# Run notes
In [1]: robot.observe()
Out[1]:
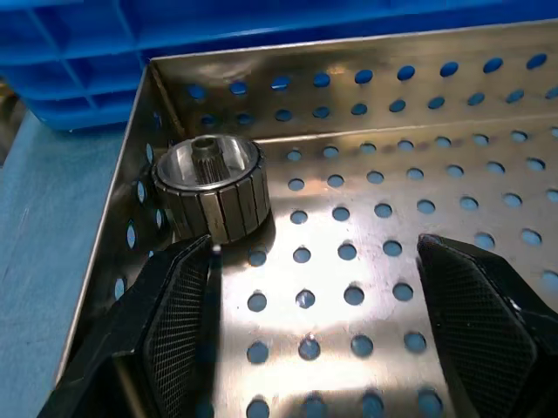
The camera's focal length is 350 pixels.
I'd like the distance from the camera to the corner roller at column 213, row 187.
about 9.9 cm

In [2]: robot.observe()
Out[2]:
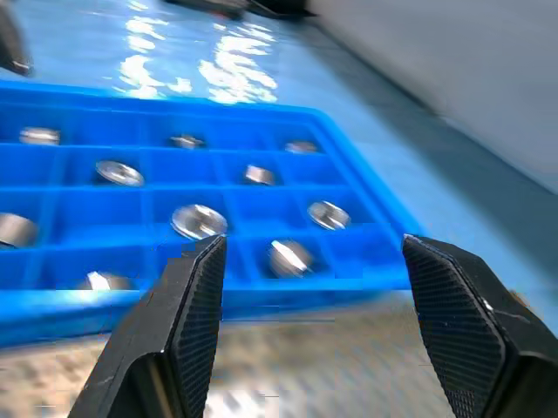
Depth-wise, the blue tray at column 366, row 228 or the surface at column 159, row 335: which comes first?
the surface at column 159, row 335

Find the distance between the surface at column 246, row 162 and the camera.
about 28.8 cm

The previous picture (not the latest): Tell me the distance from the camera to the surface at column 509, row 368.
about 6.3 cm

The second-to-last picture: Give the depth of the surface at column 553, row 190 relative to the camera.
about 12.0 cm

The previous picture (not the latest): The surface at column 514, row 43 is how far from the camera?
about 11.5 cm

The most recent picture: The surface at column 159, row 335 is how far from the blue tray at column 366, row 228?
about 20.2 cm

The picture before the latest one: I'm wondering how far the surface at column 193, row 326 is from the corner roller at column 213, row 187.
about 3.9 cm

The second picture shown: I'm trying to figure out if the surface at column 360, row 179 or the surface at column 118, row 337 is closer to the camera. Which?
the surface at column 118, row 337

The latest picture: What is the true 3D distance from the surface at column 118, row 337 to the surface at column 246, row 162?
about 23.4 cm

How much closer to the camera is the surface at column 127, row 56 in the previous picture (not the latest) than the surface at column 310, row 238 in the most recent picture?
11.0 cm

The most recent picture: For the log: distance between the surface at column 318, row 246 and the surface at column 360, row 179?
about 7.3 cm

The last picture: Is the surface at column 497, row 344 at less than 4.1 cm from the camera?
no

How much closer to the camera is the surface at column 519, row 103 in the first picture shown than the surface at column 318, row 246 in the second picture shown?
9.5 cm

